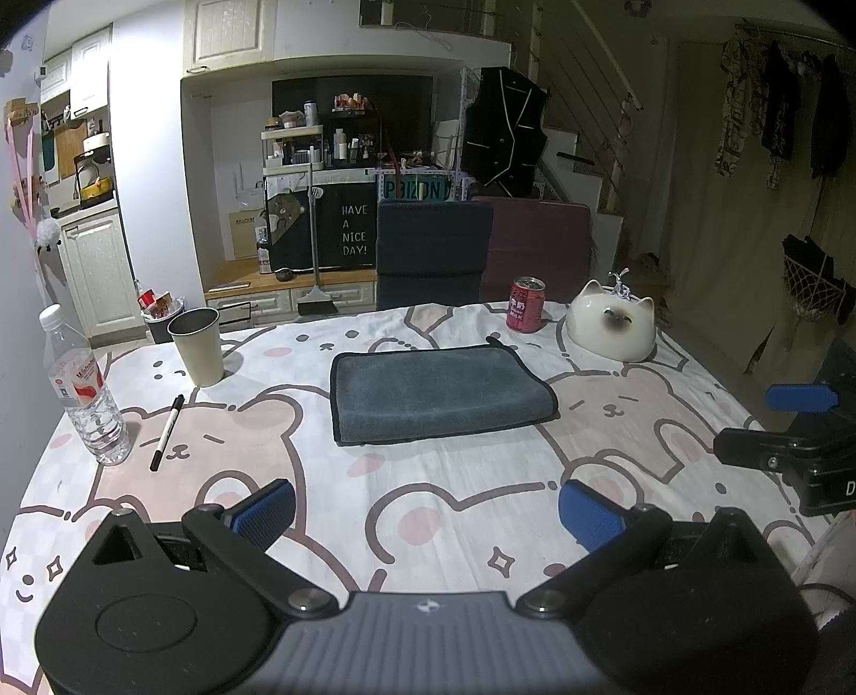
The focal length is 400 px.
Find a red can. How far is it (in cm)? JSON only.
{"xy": [527, 290], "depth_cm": 67.1}
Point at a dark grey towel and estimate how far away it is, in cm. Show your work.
Pixel: (408, 394)
Opposite edges: (331, 401), (542, 380)
Apparent span = √((542 - 331)² + (401 - 380)²) = 212 px
True span ≈ 29.7 cm
Distance from the camera = focal length × true span / apparent span = 400 × 29.7 / 212 = 56.0 cm
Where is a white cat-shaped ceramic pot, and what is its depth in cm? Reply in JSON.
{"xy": [613, 326], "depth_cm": 63.4}
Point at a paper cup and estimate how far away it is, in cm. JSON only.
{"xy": [206, 355], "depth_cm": 52.3}
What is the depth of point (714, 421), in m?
0.54
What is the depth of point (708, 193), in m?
2.07
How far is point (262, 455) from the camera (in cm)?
45.6
